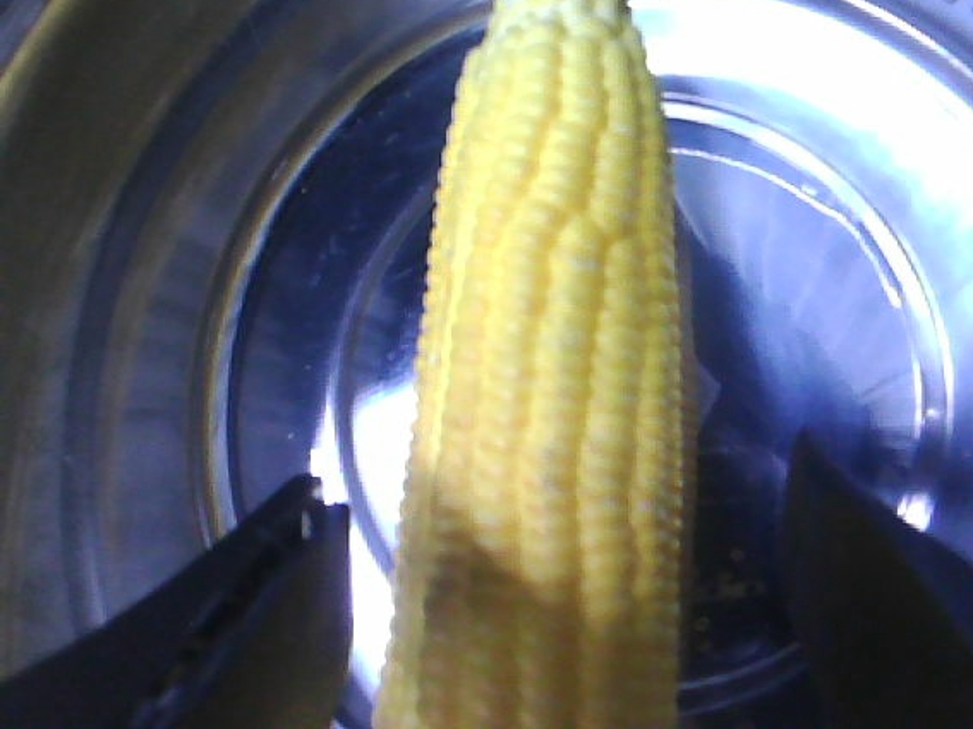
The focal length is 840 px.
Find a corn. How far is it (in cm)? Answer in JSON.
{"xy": [539, 584], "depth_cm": 10.8}
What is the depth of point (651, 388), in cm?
11.8
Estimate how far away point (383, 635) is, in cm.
16.4
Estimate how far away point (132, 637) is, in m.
0.076
